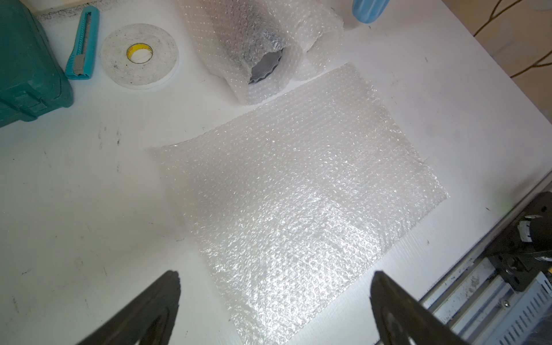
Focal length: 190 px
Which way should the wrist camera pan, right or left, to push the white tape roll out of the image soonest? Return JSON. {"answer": "right"}
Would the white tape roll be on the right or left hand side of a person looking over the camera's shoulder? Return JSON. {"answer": "left"}
